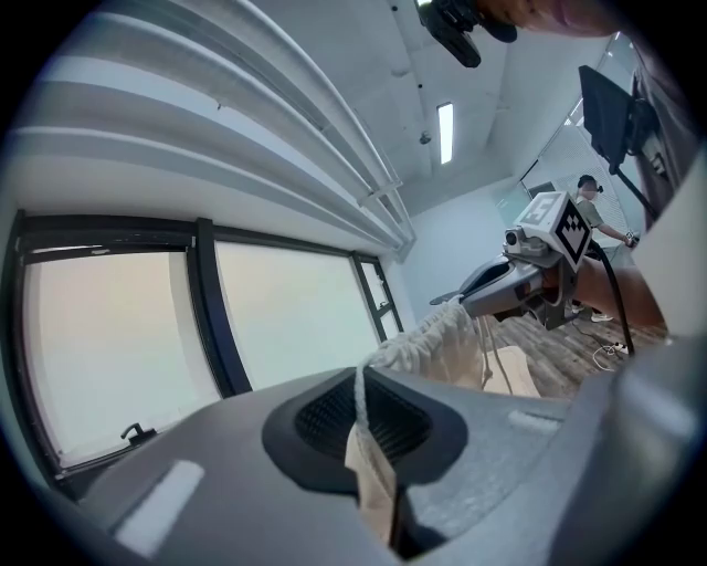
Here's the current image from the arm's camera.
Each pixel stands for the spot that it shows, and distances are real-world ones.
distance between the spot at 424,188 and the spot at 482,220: 1.35 m
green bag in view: no
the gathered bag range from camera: 0.15 m
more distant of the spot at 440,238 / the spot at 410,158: the spot at 440,238
